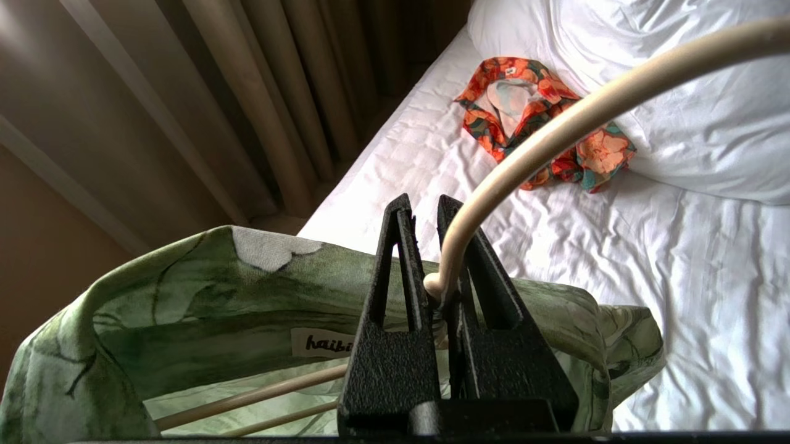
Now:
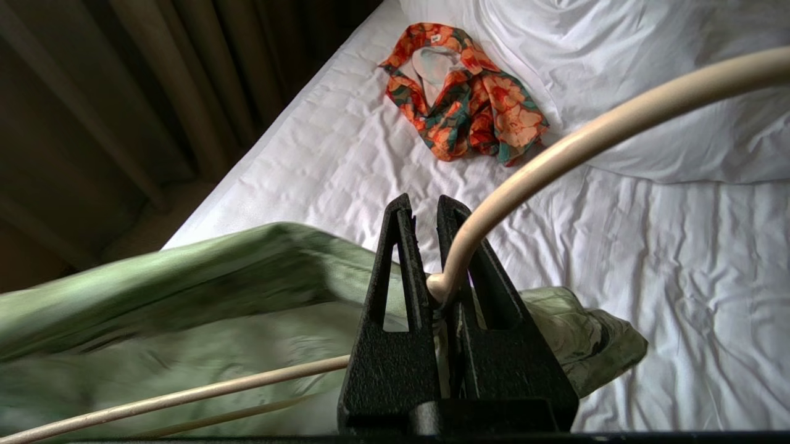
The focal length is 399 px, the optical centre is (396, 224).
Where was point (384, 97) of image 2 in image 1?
[461, 131]
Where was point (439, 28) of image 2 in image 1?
[514, 61]
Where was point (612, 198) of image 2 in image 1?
[713, 222]
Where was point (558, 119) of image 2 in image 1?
[645, 143]
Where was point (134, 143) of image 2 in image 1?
[229, 183]
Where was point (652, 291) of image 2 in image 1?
[772, 324]
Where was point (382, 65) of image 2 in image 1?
[458, 100]
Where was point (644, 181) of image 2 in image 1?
[750, 203]
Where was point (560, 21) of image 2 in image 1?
[643, 45]
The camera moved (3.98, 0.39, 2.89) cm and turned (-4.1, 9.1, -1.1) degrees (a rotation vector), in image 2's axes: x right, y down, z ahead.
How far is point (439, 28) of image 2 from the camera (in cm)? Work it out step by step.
Same point in image 1: (514, 61)
Lens distortion: small
With the camera's turn undone = (514, 61) rotated by (4.1, -9.1, 1.1) degrees = (454, 35)
Disparity in x = 454 - 439 = 15 px
Pixels from centre = 454 - 396 = 58 px
Depth = (focal length · move right - pixels from centre · move ahead) / disparity = (399 · 3.98 - 58 · 2.89) / 15 = (1588.02 - 167.62) / 15 = 1420.4 / 15 = 94.7 cm
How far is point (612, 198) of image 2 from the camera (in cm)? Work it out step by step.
Same point in image 1: (713, 222)
Lens distortion: small
With the camera's turn undone = (713, 222) rotated by (4.1, -9.1, 1.1) degrees = (621, 200)
Disparity in x = 621 - 612 = 9 px, too small to triangulate
Depth by eye ≈ 81.4 cm
